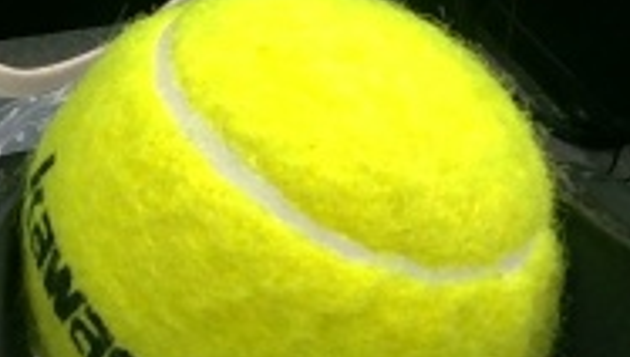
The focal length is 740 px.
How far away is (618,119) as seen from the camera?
1583 mm

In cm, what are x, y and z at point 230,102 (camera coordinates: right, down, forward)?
(-0.8, -0.7, 7.1)

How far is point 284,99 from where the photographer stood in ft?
0.235

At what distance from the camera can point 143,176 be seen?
0.228ft

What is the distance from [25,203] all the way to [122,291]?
2.1 cm

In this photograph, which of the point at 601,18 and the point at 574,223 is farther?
the point at 601,18

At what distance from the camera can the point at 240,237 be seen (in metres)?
0.066

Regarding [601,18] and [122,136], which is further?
[601,18]

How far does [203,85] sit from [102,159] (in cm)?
1.3

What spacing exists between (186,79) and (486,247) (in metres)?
0.034

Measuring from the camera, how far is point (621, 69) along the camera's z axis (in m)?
1.549

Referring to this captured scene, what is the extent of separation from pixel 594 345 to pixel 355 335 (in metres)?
0.033

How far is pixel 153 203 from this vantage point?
6.9 cm

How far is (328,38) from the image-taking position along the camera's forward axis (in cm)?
7.9

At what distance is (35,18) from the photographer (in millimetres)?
1216

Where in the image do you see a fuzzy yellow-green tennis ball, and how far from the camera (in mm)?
[291,250], 67 mm

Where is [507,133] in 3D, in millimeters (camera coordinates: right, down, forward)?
(20, -5, 82)
